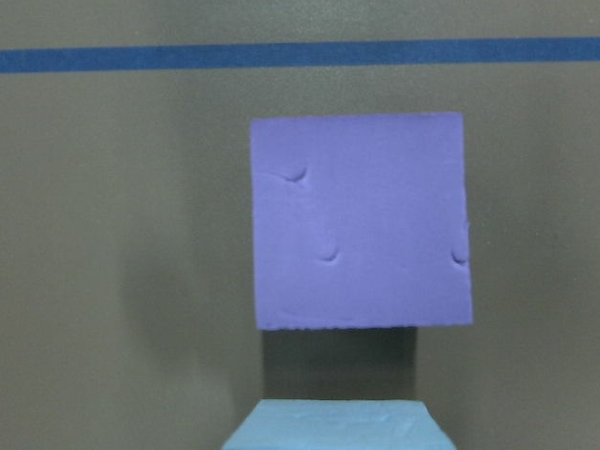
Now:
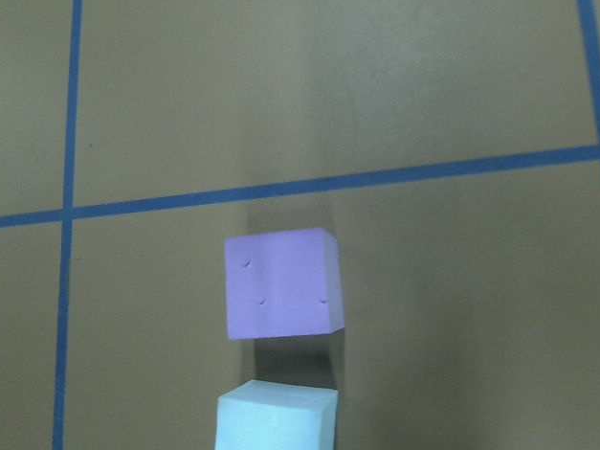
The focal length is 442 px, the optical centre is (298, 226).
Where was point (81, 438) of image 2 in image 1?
out of view
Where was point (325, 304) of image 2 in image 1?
[464, 268]
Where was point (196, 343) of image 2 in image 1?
[153, 317]
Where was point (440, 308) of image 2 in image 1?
[571, 272]
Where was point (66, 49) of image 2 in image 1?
out of view
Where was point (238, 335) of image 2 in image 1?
[280, 322]
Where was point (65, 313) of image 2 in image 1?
out of view
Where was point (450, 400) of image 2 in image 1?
[574, 412]
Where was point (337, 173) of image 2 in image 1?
[417, 38]
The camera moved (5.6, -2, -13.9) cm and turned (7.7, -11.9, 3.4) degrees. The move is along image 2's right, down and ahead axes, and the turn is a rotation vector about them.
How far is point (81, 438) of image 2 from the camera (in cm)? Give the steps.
In image 1: out of view, so can't triangulate
Depth by eye ≈ 33.5 cm
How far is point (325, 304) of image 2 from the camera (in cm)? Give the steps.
In image 1: (464, 268)
Lens distortion: small
With the camera's turn undone = (464, 268) rotated by (-7.7, 11.9, -3.4) degrees = (589, 323)
Disparity in x = 589 − 325 = 264 px
Pixels from centre = 589 − 298 = 291 px
Depth = (focal length × move right − pixels from centre × move ahead) ÷ disparity = (442 × 5.6 − 291 × (-13.9)) ÷ 264 = (2475.2 − (-4044.9)) ÷ 264 = 6520.1 ÷ 264 = 24.7 cm
